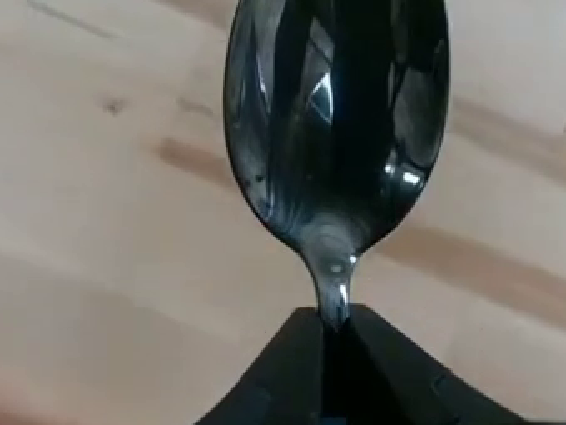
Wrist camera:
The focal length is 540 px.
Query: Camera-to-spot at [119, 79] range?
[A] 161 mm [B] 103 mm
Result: A
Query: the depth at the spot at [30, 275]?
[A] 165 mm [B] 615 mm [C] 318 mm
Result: A
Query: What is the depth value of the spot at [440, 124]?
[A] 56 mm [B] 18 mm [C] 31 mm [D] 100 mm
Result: D
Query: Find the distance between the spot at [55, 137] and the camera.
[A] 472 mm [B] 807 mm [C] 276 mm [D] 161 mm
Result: D
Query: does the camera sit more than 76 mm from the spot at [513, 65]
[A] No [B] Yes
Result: B
